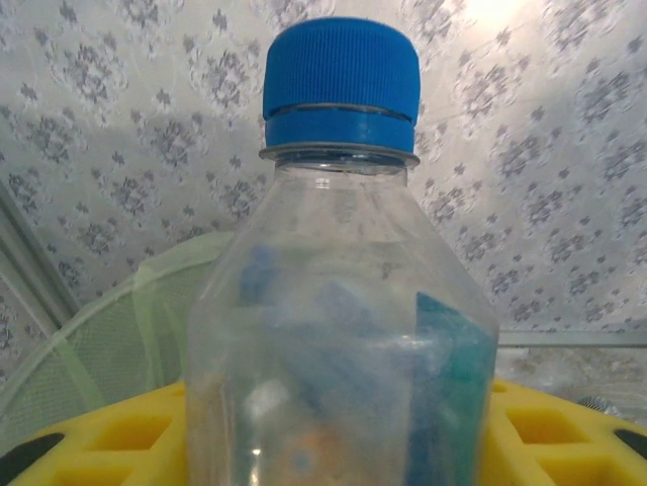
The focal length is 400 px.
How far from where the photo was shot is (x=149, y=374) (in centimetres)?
30.5

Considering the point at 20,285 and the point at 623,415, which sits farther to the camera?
the point at 623,415

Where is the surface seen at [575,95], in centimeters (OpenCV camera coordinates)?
(22.8, -13.6, 36.2)

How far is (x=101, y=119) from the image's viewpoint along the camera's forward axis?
0.364 metres

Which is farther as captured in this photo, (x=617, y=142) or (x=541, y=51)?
(x=617, y=142)

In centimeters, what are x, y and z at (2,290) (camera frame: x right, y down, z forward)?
(-36.7, 5.2, 44.2)

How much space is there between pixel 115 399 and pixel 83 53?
27.6 cm

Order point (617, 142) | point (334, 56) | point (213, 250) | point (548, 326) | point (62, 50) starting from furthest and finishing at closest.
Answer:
point (548, 326) → point (617, 142) → point (62, 50) → point (213, 250) → point (334, 56)

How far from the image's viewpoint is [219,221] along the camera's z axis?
45.3 cm

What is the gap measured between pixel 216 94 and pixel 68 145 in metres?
0.160

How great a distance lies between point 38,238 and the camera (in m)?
0.457

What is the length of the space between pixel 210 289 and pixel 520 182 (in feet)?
1.428

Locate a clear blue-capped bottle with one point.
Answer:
(339,305)

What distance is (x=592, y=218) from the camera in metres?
0.467

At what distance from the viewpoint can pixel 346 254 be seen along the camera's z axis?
0.214 ft

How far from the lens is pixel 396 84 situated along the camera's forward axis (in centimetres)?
7.1

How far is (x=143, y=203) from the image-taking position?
0.430 m

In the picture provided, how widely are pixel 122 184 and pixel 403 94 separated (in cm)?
41.3
